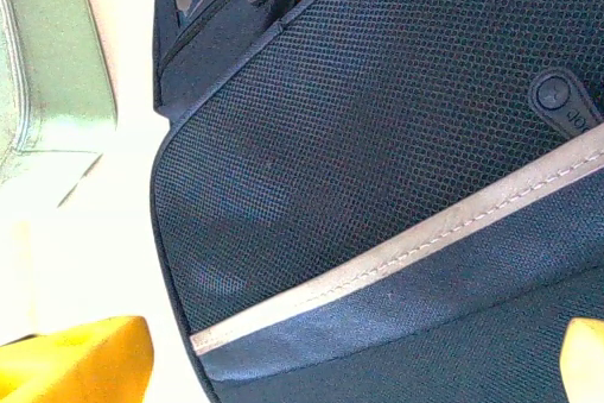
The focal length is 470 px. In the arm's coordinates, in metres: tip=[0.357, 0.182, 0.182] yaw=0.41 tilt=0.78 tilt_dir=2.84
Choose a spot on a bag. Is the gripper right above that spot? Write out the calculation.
Bag: pixel (386, 235)
Spot straight below the gripper: (455, 295)
Gap right in the image ~ -0.026 m
Gap up in the image ~ 0.015 m
Image right, in the arm's axes = (cos(yaw), sin(yaw)) = (cos(0.41), sin(0.41)) = (0.917, 0.399)
Image up, in the arm's axes = (-sin(yaw), cos(yaw)) = (-0.399, 0.917)
Move = gap right * image right + gap up * image up = -0.026 * (0.917, 0.399) + 0.015 * (-0.399, 0.917) = (-0.030, 0.003) m
Goal = tip + move = (0.357, 0.182) + (-0.030, 0.003) = (0.327, 0.185) m
Length of the move = sqrt((-0.030)**2 + 0.003**2) = 0.030 m
Lined up (within 0.02 m)? 0.030 >= 0.02, so no
